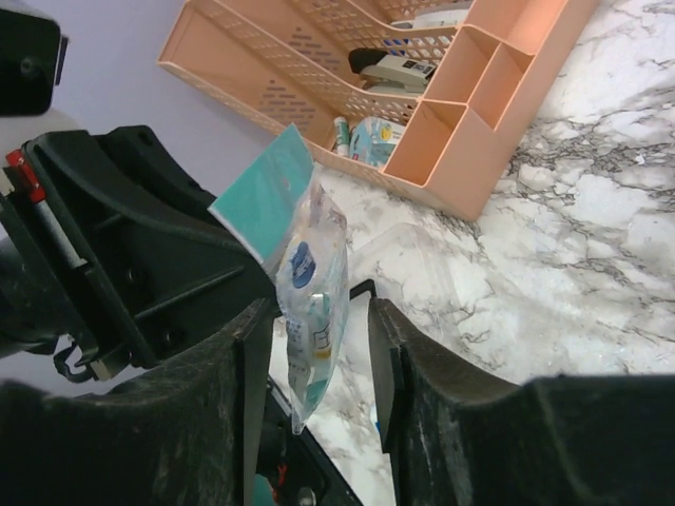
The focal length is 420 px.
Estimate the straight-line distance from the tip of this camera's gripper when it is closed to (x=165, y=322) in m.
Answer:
0.073

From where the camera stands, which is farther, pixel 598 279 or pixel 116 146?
pixel 598 279

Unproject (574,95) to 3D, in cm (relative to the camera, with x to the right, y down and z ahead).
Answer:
(22.2, -15.1, 38.8)

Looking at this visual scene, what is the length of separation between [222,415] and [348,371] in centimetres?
41.5

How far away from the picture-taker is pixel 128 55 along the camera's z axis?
1.766 ft

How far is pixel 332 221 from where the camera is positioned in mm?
140

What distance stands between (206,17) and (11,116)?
1.328 feet

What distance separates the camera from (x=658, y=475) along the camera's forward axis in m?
0.030

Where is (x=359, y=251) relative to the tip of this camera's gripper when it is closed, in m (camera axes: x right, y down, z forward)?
(0.032, -0.023, 0.388)

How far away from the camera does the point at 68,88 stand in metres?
0.519

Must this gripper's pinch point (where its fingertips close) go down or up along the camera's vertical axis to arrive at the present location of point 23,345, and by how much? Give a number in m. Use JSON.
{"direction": "down", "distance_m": 0.026}

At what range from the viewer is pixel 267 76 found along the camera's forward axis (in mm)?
571

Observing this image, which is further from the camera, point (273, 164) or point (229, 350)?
point (273, 164)

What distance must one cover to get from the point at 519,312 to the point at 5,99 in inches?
14.52

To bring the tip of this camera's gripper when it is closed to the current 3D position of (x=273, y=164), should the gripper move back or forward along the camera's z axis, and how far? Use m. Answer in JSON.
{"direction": "back", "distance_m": 0.022}

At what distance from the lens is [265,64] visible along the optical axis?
0.561 m

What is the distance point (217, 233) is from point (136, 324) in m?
0.049

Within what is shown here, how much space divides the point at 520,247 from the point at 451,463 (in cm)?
35.5

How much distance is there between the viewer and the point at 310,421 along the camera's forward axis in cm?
50.5

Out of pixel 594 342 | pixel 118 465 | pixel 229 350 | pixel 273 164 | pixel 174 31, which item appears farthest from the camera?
pixel 174 31

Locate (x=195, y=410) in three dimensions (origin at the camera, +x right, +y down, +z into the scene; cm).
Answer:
(-2.4, 2.6, 6.9)

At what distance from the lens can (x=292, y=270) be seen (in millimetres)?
122

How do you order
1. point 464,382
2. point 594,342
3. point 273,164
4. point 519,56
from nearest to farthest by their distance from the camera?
point 464,382, point 273,164, point 594,342, point 519,56

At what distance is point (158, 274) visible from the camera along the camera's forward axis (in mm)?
171

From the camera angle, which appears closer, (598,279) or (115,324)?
(115,324)

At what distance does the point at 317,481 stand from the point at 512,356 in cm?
26.0

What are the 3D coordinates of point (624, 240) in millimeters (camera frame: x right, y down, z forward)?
(221, -11, 318)
